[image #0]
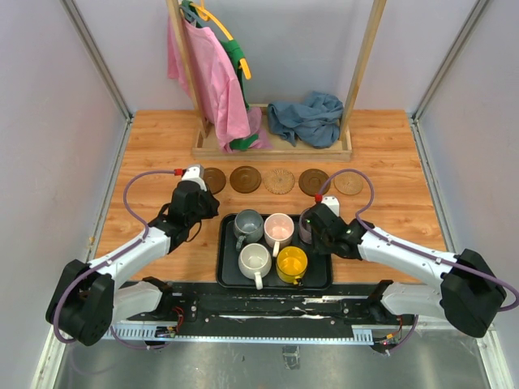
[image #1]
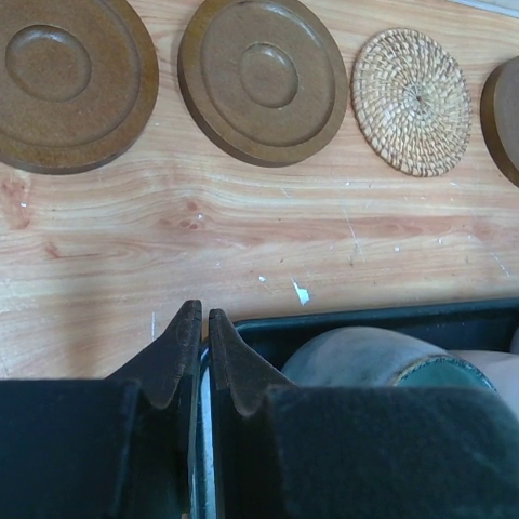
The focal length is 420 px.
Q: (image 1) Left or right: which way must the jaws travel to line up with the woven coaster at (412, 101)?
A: right
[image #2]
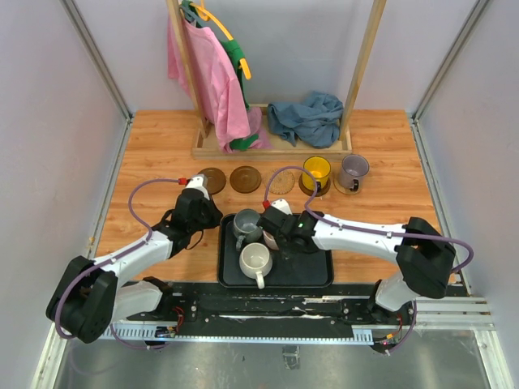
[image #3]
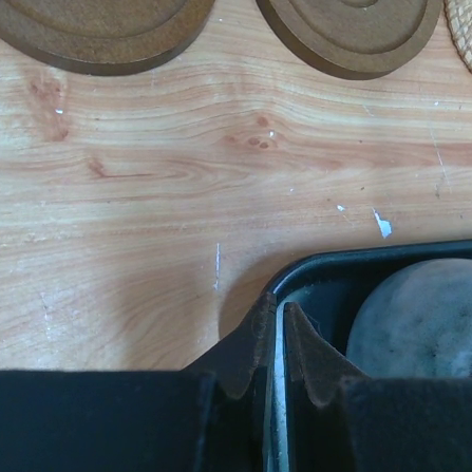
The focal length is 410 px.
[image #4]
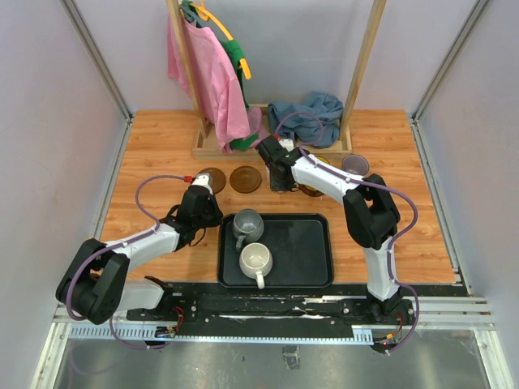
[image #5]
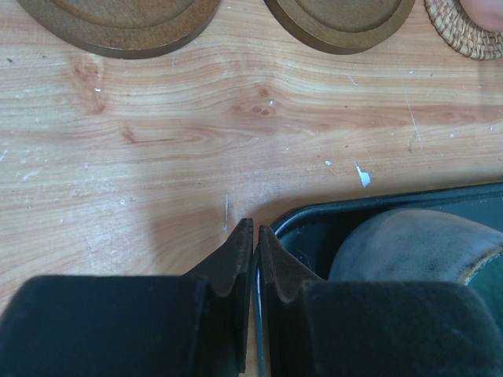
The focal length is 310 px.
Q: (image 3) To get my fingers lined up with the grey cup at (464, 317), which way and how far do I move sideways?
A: 2.6 inches right
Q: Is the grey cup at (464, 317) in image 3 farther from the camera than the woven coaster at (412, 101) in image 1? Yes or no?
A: no
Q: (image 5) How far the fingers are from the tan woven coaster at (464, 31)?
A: about 8.1 inches
